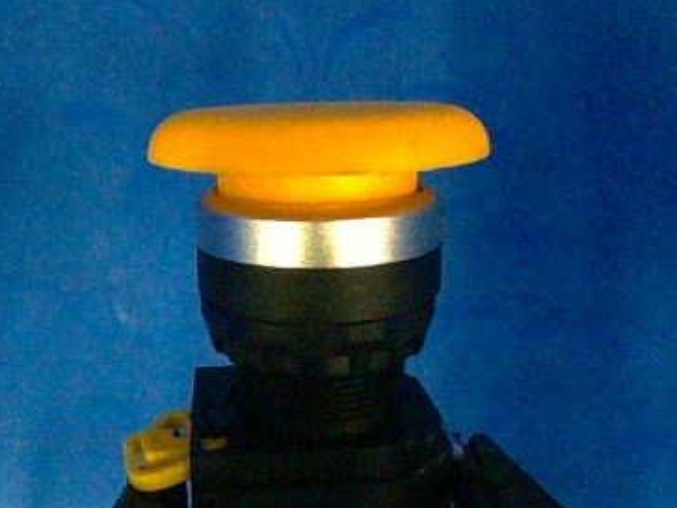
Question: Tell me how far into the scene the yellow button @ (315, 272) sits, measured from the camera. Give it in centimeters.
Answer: 7.8

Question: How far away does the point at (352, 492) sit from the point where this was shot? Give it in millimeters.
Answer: 83

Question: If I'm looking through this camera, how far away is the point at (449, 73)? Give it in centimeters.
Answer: 24.6

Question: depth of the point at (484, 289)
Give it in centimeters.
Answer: 22.9

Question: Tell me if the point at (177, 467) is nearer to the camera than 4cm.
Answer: No.

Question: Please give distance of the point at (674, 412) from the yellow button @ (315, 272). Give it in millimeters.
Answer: 190

